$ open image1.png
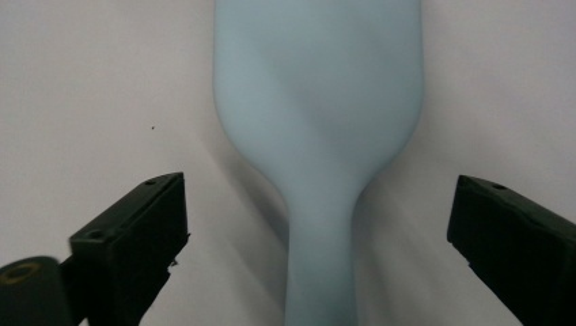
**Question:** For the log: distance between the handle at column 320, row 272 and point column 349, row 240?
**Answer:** 1.5 centimetres

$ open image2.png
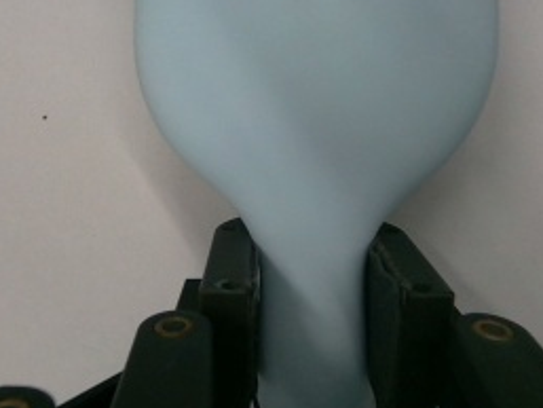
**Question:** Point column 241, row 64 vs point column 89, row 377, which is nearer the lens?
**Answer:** Point column 241, row 64

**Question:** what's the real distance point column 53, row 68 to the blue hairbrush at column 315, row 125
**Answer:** 9.2 centimetres

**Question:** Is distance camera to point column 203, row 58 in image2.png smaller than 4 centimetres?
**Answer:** No

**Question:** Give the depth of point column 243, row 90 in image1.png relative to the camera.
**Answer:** 9.6 centimetres

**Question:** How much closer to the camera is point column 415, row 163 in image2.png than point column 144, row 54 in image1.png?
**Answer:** 6.4 centimetres

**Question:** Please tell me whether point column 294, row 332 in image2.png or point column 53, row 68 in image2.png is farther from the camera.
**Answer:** Point column 53, row 68 in image2.png

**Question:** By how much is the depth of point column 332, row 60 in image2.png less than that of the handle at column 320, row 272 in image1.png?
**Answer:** 2.4 centimetres

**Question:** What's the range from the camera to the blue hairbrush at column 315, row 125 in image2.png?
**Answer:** 7.1 centimetres

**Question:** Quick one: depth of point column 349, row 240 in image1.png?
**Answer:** 10.0 centimetres

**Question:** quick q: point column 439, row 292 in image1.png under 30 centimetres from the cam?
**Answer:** Yes

